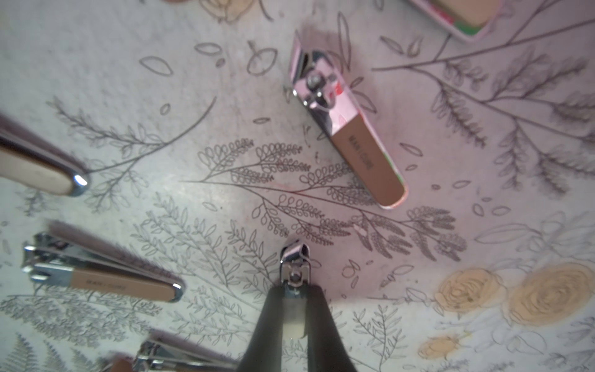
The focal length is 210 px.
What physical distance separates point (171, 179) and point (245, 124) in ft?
0.111

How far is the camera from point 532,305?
10.2cm

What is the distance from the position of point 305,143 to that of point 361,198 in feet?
0.097

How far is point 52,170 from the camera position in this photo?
6.9 centimetres

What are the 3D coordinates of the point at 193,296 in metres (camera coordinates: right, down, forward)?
(-0.048, 0.050, 0.098)

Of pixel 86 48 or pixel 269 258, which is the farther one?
pixel 269 258

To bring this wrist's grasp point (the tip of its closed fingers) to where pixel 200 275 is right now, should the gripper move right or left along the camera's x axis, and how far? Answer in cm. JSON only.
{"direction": "left", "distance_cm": 4.3}

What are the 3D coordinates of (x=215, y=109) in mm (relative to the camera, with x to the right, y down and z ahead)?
(-25, -22, 67)

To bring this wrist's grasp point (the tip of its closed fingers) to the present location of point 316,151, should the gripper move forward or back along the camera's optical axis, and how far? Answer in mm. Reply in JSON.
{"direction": "back", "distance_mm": 22}

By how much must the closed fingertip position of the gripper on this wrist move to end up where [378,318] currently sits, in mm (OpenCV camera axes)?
(42, 13, 10)

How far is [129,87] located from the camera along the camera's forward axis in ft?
0.210

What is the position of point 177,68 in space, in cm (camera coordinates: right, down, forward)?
(-3.5, -3.2, 6.3)

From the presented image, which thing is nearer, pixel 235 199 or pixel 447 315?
pixel 235 199

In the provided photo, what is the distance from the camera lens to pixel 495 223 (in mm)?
84

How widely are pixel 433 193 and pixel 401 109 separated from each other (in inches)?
1.32

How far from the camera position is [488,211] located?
8.2cm

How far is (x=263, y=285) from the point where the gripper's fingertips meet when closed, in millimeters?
16

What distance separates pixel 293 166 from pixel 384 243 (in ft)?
0.162

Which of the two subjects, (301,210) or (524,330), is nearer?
(301,210)

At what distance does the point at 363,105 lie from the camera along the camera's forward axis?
0.067m

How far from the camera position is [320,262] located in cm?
9.1

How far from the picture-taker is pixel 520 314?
0.105 meters

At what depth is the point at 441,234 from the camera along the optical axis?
8.6 centimetres

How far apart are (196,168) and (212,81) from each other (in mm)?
28

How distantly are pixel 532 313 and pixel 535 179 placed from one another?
0.075 metres
